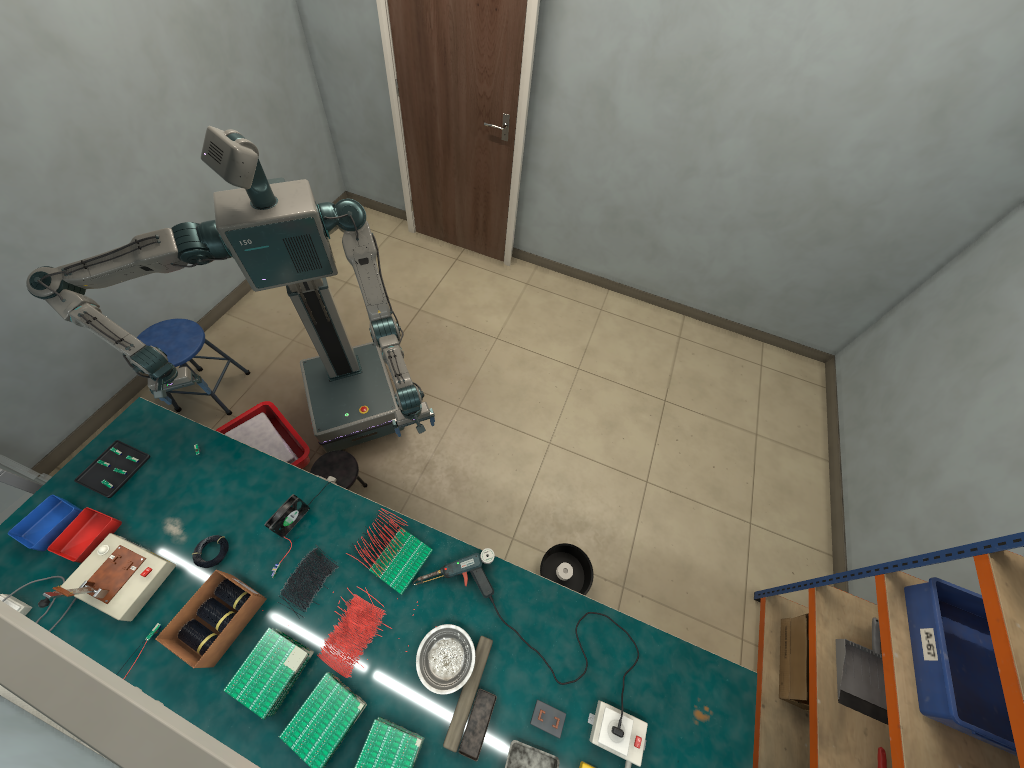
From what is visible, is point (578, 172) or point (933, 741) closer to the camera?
point (933, 741)

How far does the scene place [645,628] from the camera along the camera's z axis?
1.346 m

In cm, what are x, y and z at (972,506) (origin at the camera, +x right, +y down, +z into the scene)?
(184.5, 49.1, 167.4)

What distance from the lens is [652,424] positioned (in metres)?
2.637

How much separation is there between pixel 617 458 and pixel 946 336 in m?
1.745

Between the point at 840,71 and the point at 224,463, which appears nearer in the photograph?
the point at 224,463

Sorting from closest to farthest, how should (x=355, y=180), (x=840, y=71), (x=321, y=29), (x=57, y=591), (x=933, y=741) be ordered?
(x=57, y=591) → (x=933, y=741) → (x=840, y=71) → (x=321, y=29) → (x=355, y=180)

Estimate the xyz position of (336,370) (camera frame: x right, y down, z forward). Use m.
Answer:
(-0.950, -0.073, 2.264)

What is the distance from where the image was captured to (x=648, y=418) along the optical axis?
104.68 inches

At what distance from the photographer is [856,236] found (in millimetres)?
2343

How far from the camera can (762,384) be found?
2889 mm

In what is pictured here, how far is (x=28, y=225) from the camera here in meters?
1.751

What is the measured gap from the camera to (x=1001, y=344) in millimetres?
1809

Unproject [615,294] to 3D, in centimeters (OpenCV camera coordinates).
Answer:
(80.4, -69.5, 324.6)

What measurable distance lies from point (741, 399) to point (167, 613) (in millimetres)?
3061

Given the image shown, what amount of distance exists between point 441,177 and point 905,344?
303.5 centimetres

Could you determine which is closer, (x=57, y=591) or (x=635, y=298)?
(x=57, y=591)

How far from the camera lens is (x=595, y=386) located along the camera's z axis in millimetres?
2757

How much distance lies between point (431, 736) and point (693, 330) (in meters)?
2.860

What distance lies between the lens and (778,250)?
256.2cm

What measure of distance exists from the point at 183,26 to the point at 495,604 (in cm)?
294.7

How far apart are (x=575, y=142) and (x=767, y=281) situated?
1.528m

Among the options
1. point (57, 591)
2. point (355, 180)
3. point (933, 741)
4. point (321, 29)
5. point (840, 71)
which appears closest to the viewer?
point (57, 591)
